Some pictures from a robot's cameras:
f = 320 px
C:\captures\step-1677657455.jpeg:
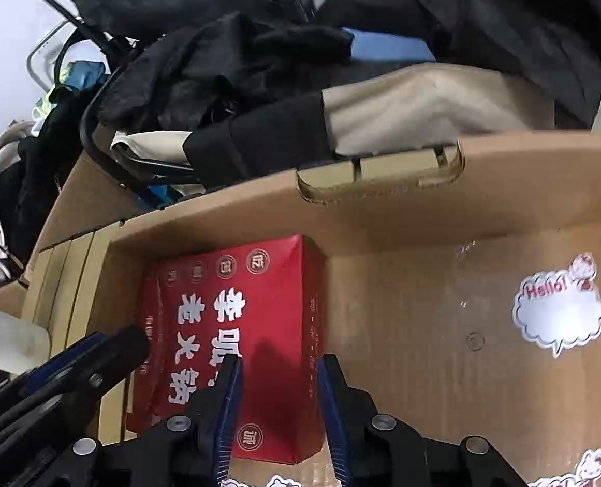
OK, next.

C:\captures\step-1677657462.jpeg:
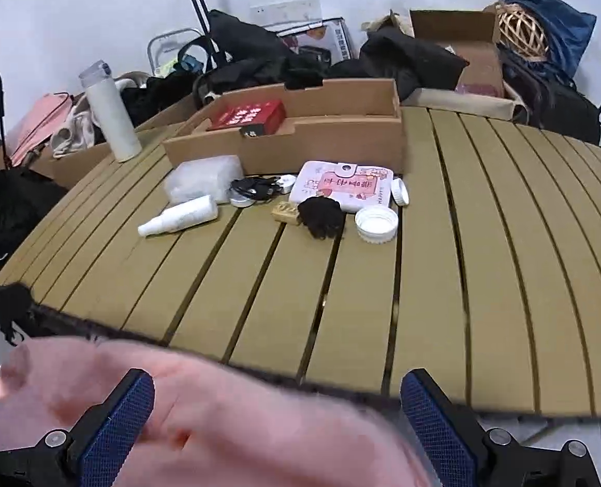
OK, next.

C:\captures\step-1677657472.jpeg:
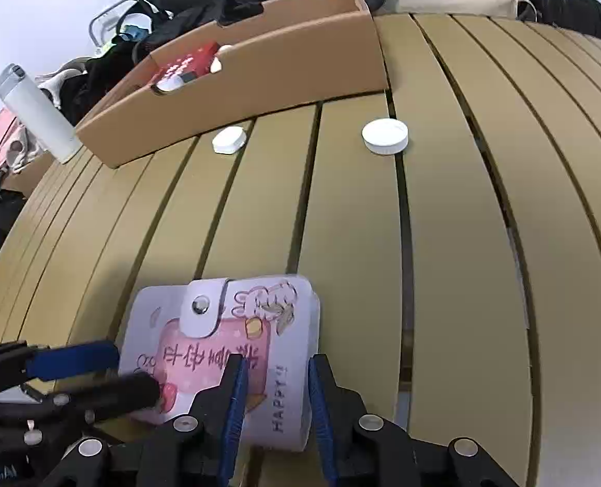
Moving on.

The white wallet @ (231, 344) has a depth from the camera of 5.0 inches.
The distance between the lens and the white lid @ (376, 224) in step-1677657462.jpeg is 11.3 inches.
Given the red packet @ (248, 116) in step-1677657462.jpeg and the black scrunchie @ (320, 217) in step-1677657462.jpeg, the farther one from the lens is the red packet.
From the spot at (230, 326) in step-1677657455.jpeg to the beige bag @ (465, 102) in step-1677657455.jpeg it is 8.7 inches.
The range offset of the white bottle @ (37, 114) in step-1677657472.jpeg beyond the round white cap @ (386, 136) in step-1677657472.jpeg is 7.2 inches.
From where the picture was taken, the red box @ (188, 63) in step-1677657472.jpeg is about 14.0 inches away.
